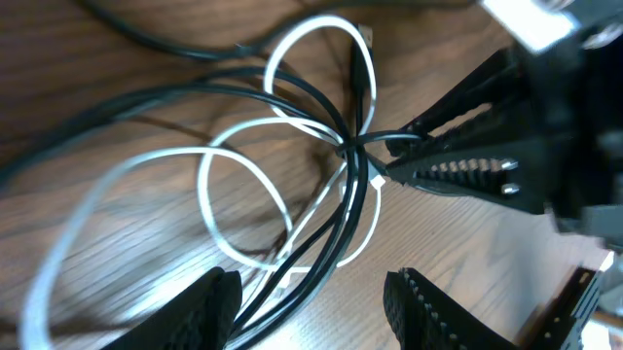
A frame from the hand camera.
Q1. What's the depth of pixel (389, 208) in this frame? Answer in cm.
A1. 24.6

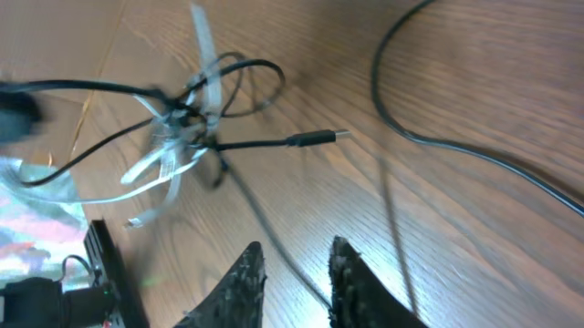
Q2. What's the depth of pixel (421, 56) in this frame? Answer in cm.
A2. 25.3

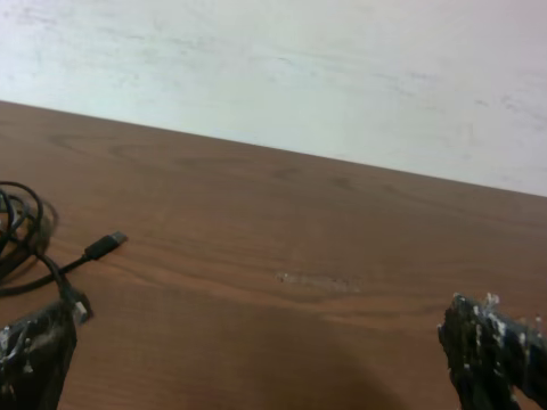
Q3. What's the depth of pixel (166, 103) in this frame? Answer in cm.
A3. 59.1

